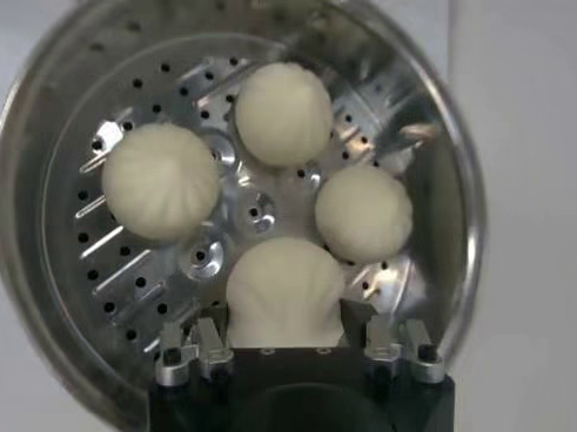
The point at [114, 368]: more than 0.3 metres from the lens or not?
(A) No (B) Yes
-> (A)
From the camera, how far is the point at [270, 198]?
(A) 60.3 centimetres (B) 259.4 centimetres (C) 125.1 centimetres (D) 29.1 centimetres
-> (D)
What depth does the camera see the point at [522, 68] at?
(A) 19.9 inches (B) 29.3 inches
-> (A)
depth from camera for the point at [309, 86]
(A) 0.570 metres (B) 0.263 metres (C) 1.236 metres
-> (B)
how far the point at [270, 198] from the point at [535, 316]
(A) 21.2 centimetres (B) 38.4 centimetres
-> (B)
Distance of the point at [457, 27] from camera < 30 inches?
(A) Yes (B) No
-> (A)
